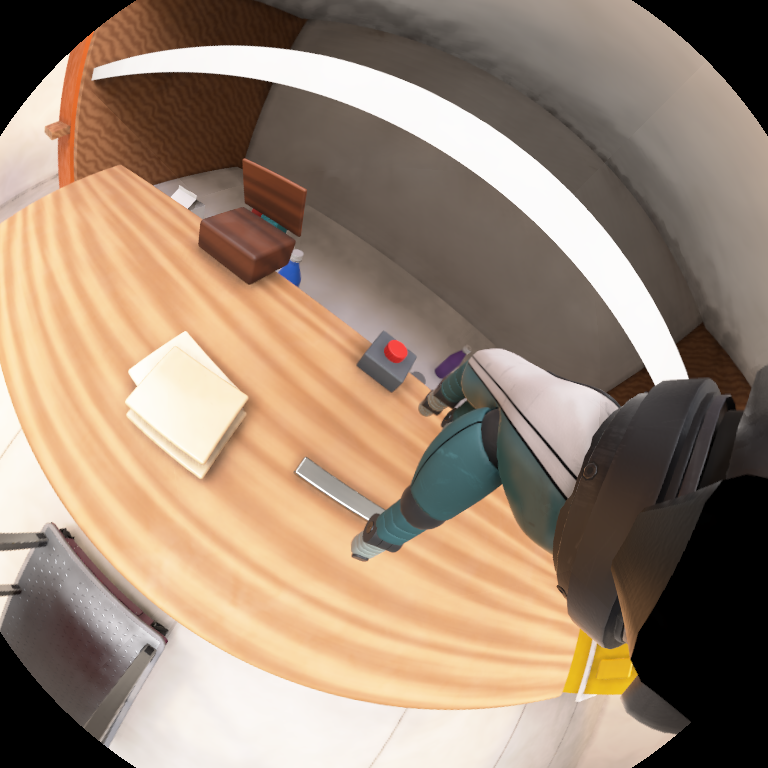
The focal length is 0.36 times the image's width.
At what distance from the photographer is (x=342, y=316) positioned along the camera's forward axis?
0.878 metres

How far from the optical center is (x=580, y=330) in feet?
3.612

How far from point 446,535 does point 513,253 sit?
3.869 feet

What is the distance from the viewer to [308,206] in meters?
1.189

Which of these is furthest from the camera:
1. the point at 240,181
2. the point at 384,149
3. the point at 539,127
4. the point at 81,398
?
the point at 240,181

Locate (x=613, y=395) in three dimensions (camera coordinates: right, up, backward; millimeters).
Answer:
(1264, -63, -1149)

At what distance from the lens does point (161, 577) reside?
133 mm

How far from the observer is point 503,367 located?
0.098 meters

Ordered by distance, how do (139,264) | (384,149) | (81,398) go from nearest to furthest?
(81,398) < (139,264) < (384,149)

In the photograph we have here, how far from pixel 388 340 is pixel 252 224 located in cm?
27.0

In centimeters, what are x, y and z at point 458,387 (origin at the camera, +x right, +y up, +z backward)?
(4.2, -0.2, -15.3)

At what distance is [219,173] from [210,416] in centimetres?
163.0

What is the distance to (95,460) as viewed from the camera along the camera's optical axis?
0.471ft

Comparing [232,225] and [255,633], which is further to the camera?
[232,225]

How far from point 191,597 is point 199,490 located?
0.324 feet

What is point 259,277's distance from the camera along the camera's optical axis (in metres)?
0.338

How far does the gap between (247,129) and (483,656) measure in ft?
6.987

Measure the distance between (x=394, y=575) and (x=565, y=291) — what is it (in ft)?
4.274

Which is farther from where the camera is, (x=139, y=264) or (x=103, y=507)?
(x=139, y=264)

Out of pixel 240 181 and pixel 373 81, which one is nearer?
pixel 373 81

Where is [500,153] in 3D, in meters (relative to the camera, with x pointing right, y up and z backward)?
(0.106, 0.210, -0.173)

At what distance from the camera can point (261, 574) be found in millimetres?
181

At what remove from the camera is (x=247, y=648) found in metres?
0.134
